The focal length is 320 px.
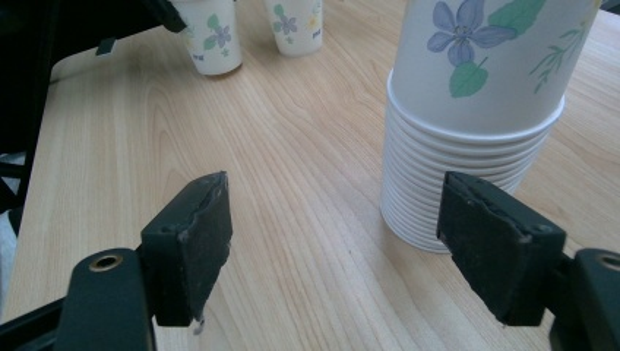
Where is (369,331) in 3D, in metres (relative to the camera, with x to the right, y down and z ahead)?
(0.032, 0.084, 0.171)

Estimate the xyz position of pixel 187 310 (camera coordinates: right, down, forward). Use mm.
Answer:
(-27, 30, 69)

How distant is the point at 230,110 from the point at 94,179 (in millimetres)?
136

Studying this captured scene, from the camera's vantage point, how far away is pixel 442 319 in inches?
6.68

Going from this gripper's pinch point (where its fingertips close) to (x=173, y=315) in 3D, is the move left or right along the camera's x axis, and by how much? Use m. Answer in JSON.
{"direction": "left", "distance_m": 0.039}

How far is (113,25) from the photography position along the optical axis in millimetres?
476

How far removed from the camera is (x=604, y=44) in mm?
301

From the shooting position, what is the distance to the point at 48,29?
34.7cm

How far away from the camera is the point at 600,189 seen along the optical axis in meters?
0.206

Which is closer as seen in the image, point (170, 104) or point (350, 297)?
point (350, 297)

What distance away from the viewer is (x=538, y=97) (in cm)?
11.3

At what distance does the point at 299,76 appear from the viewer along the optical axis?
33.9cm

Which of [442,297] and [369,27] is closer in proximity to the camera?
[442,297]

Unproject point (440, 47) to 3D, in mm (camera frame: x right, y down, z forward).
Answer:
(45, -44, 109)

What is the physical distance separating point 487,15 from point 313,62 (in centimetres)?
27.3

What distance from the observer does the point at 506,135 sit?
0.400 feet

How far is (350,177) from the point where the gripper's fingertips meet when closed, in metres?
0.130

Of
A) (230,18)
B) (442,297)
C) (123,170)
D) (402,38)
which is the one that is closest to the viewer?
(402,38)

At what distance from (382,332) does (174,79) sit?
1.129 feet

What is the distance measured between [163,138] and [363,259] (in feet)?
0.728

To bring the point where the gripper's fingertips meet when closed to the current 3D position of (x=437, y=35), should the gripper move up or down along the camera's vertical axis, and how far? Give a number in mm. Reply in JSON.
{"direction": "up", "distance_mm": 54}

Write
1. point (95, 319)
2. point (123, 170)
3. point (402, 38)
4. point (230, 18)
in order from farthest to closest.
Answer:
point (230, 18) > point (123, 170) > point (402, 38) > point (95, 319)

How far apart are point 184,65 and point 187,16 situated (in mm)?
98

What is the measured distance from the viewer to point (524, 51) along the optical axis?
0.329ft

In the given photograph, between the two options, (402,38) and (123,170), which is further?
(123,170)

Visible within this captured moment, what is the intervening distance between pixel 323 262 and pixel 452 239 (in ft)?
0.386

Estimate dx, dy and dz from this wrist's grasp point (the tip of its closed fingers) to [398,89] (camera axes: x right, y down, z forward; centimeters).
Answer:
(3.0, -4.4, 2.6)
